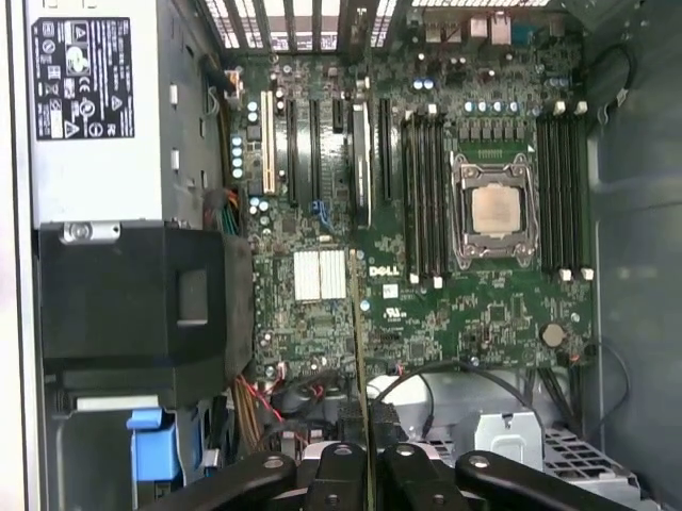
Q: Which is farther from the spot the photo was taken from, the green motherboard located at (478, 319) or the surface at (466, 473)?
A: green motherboard located at (478, 319)
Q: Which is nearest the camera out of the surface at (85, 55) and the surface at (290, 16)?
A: surface at (85, 55)
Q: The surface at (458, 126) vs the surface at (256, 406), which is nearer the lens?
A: surface at (256, 406)
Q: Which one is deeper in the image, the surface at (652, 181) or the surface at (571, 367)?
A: surface at (571, 367)
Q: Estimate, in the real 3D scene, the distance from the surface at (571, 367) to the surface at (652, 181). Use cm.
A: 17.9
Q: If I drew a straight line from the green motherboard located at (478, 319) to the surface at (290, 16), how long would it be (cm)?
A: 29.5
